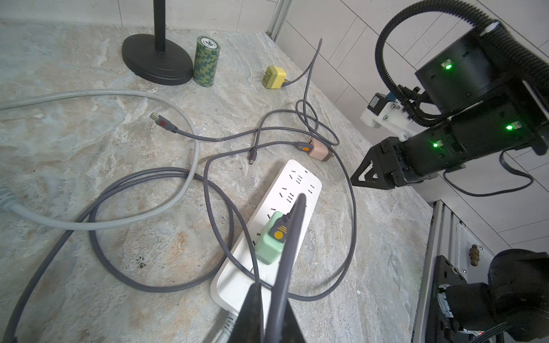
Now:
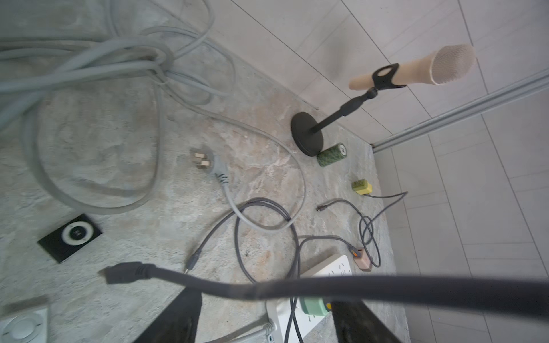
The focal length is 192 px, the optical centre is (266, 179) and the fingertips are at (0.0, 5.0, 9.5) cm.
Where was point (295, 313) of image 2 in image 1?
[259, 274]
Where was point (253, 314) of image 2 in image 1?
[201, 326]
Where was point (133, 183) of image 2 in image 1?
out of view
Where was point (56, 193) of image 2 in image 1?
out of view
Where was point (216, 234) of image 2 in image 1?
[55, 283]
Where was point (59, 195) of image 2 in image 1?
out of view
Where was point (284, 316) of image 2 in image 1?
[239, 290]
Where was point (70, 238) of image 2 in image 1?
out of view
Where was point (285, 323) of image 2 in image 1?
[243, 296]
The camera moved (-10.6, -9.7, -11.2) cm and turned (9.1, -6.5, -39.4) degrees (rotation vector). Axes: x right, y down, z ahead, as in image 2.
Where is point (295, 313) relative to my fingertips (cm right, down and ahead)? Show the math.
Same point in image 1: (259, 274)
Lens distortion: small
With the camera's turn undone = (259, 274) rotated by (-9.1, 6.5, 39.4) degrees = (206, 289)
Shift in x = 206 - 295 = -89 px
Pixels from centre = 206 - 266 = -60 px
Depth = (focal length * move right - pixels from centre * move ahead) / shift = (192 * (-10.6) - (-60) * (-11.2)) / (-89) = (-2035.2 - 672) / (-89) = -2707.2 / (-89) = 30.4 cm
Right of the camera ≈ 4.6 cm
Down from the camera ≈ 19.8 cm
Offset = (right, down, depth) - fingertips = (4.6, 19.8, 30.4) - (0.0, 5.0, 9.5) = (4.6, 14.8, 20.9) cm
Between the fingers? no
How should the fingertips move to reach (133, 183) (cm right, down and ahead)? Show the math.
Same point in image 1: out of view, so can't triangulate
Depth ≈ 24.4 cm
Right of the camera = (x - centre x) * depth / focal length = (133 - 266) * 24.4 / 192 = -16.9 cm
Down from the camera = (y - centre y) * depth / focal length = (183 - 179) * 24.4 / 192 = 0.5 cm
Offset = (right, down, depth) - fingertips = (-16.9, 0.5, 24.4) - (0.0, 5.0, 9.5) = (-16.9, -4.5, 14.9) cm
Between the fingers? no
